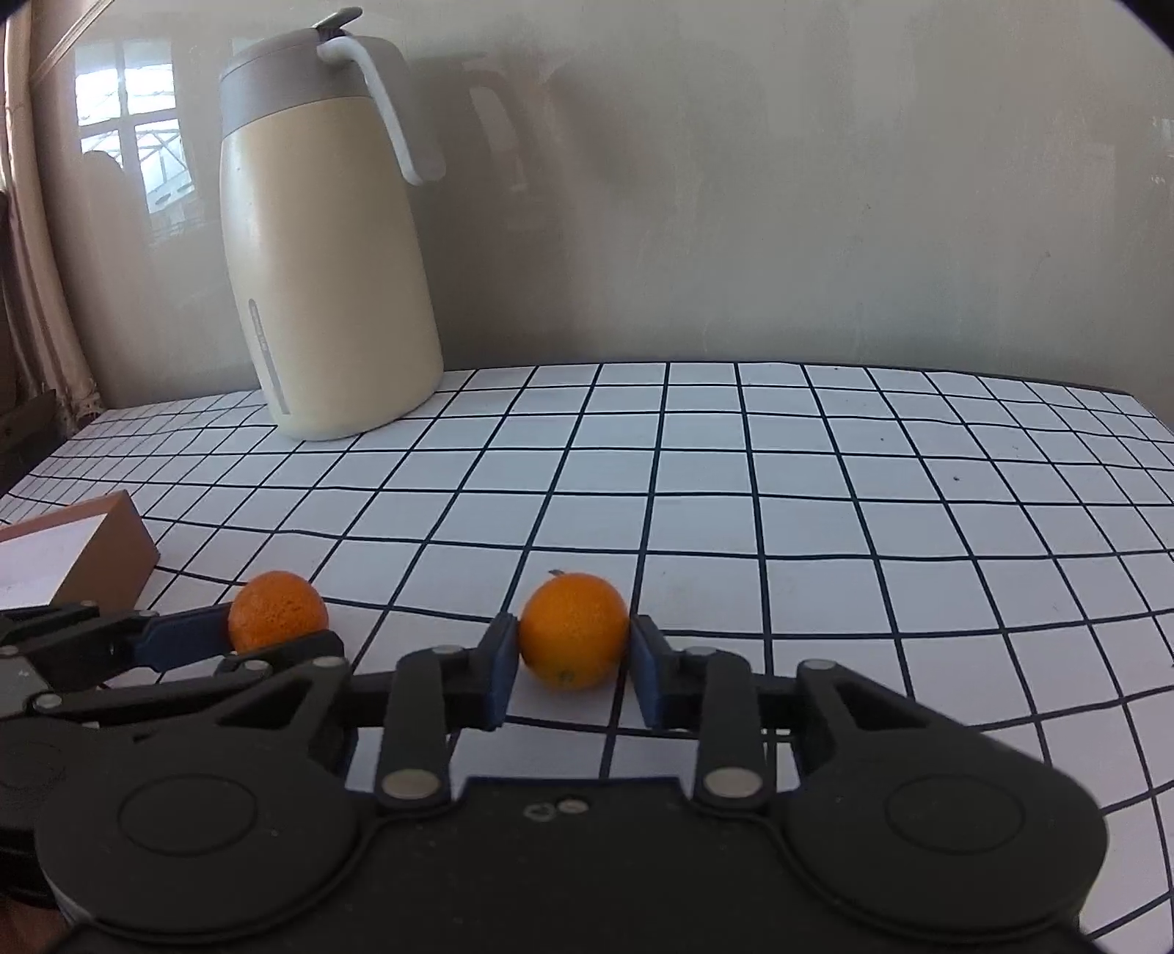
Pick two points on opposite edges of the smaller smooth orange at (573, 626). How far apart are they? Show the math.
True size: about 3.3 cm
Endpoints: (571, 691), (576, 572)
Apparent size = sqrt((576 - 571)^2 + (691 - 572)^2) = 119 px
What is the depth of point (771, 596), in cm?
18.8
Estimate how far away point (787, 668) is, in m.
0.162
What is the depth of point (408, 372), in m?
0.339
